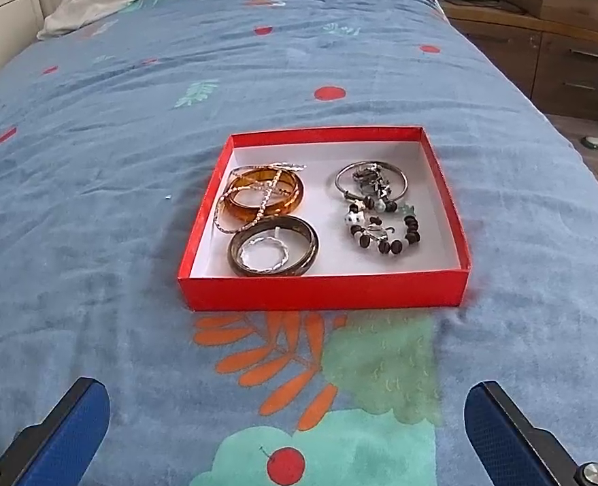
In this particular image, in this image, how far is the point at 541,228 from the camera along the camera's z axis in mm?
334

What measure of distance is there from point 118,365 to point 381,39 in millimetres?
764

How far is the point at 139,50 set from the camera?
2.723 ft

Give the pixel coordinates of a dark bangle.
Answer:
(273, 254)

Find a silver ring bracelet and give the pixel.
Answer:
[377, 175]

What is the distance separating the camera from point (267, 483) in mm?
208

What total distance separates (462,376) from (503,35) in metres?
1.59

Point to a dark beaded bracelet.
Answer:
[384,233]

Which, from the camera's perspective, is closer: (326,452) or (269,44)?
(326,452)

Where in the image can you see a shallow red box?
(324,288)

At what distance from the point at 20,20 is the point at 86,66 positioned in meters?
1.33

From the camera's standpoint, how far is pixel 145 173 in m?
0.44

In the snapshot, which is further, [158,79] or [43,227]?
[158,79]

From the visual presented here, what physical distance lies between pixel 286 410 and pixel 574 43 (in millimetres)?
1815

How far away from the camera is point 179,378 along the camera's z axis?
0.872 ft

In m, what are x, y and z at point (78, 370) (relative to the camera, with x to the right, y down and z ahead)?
(-0.164, 0.094, 0.271)

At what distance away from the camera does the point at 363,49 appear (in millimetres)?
714

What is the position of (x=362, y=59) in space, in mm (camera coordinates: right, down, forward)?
(110, -316, 669)

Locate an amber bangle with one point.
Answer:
[294, 196]

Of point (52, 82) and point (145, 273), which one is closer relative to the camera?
point (145, 273)

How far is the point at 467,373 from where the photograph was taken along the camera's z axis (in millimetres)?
246

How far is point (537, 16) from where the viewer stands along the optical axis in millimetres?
1292
